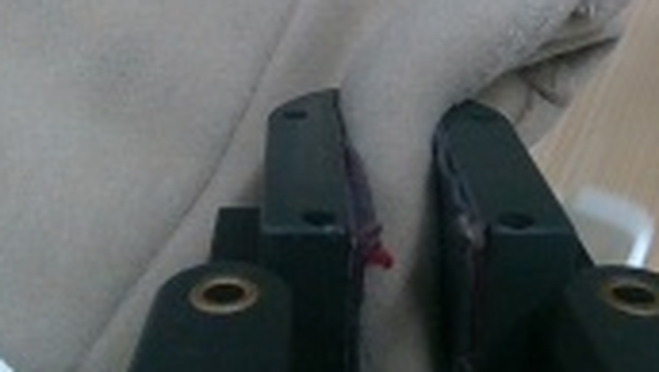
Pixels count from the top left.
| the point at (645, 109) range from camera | 31.5 cm. |
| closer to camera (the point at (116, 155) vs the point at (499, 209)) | The point at (499, 209). |
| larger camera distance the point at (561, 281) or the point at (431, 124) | The point at (431, 124). |
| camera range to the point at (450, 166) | 9.0 cm. |
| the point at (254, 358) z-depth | 6.5 cm. |
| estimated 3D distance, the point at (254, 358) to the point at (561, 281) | 3.0 cm. |
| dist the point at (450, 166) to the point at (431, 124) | 1.2 cm. |
